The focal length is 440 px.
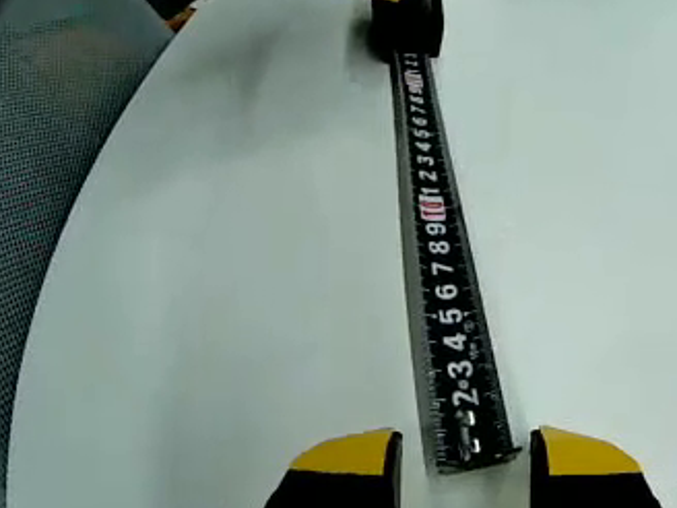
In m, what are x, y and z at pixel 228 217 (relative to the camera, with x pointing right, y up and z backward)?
(-0.056, 0.017, -0.213)

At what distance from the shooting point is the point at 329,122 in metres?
0.239

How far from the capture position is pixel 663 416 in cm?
11.5

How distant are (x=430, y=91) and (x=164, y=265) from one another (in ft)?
0.551

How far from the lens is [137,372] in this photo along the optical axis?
0.176 meters

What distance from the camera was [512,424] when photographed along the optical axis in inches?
5.16

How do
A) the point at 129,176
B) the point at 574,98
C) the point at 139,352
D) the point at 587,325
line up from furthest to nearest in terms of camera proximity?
the point at 129,176 > the point at 574,98 > the point at 139,352 > the point at 587,325

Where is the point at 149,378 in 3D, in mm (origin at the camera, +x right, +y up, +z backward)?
(-85, -54, -174)

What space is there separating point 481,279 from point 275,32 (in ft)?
0.911

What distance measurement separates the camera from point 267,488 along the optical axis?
0.139 meters

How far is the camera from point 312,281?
0.182m

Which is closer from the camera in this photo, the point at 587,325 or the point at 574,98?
the point at 587,325

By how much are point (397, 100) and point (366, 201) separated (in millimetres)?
73

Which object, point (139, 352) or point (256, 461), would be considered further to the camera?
point (139, 352)

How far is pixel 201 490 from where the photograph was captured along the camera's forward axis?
0.468 feet

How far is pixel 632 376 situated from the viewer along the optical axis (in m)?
0.126

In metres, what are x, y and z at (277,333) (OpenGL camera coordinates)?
(-0.025, -0.031, -0.172)

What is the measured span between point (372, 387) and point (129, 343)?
0.116 meters

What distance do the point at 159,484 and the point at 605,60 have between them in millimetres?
339

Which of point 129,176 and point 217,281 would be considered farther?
point 129,176

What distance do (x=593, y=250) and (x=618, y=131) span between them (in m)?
0.085

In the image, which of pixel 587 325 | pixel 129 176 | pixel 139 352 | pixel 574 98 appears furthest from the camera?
pixel 129 176

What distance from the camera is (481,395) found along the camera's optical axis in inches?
5.01
